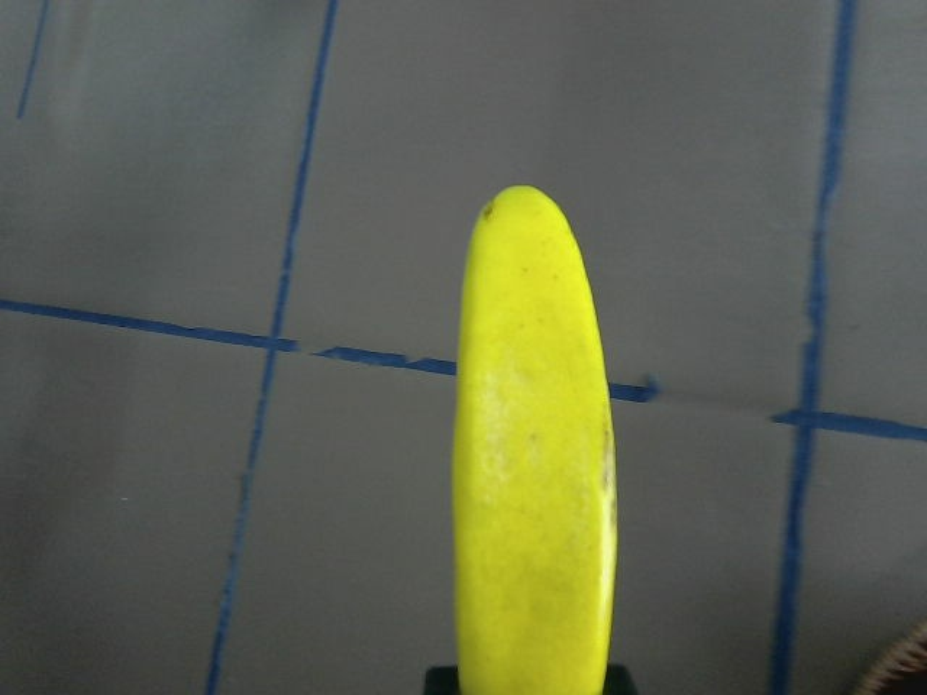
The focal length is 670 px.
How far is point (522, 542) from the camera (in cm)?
11.2
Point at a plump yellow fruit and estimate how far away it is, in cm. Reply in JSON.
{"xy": [536, 514], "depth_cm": 11.2}
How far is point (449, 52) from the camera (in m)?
0.533
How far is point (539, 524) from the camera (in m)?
0.111
